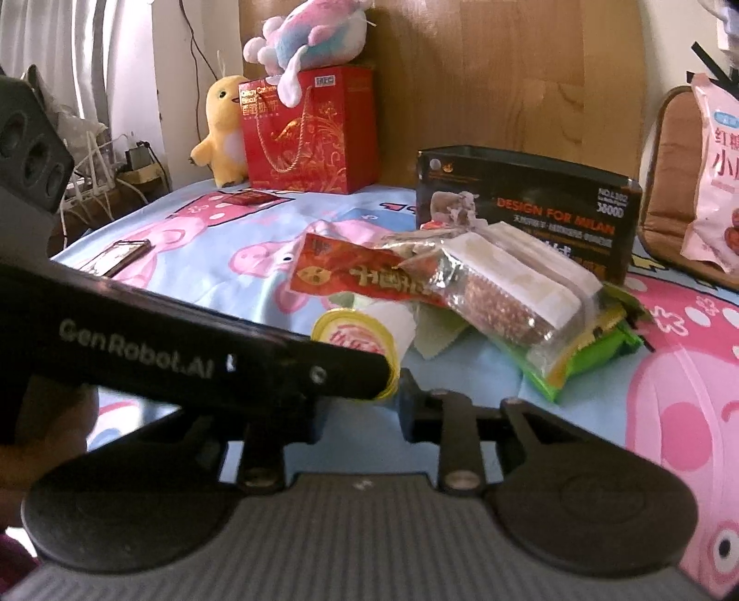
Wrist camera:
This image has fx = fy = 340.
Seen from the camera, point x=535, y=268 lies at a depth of 16.4 cm.
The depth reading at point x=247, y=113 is 49.7 cm.
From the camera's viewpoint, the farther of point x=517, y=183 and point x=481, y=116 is point x=481, y=116.
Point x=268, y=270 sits 28.6 cm from the camera.
